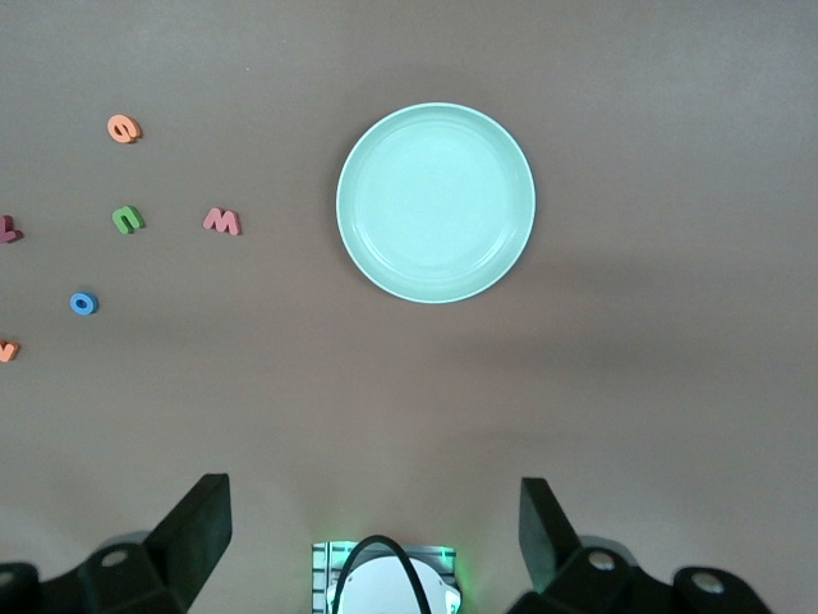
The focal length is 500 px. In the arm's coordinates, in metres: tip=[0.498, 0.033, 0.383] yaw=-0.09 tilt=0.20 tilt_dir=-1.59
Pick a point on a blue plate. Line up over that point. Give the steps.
Blue plate: at (436, 184)
Where the gripper would land: (393, 252)
Gap right in the image: about 0.045 m
Gap up in the image: about 0.069 m
Image right, in the arm's axes = (cos(yaw), sin(yaw)) = (cos(-0.09), sin(-0.09)) = (0.996, -0.090)
Image up, in the arm's axes = (-sin(yaw), cos(yaw)) = (0.090, 0.996)
Move = gap right * image right + gap up * image up = 0.045 * (0.996, -0.090) + 0.069 * (0.090, 0.996) = (0.051, 0.065) m
Target = tip + move = (0.498, 0.033) + (0.051, 0.065) = (0.549, 0.098) m
Distance to move = sqrt(0.051^2 + 0.065^2) = 0.083 m
Lined up already (within 0.02 m)? 0.083 >= 0.02, so no
